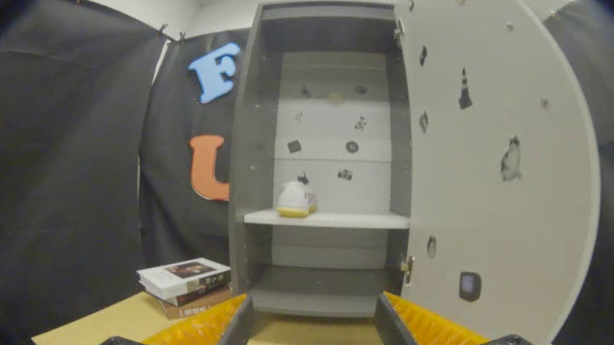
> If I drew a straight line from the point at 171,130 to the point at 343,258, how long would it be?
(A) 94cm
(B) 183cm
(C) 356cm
A
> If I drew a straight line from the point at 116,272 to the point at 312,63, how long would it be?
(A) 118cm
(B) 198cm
A
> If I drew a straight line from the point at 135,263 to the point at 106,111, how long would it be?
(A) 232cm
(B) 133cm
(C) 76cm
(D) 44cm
C
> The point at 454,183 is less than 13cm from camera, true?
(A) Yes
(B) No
B
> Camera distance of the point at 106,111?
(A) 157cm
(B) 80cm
B
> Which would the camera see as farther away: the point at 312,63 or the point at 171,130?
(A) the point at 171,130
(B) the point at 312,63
A
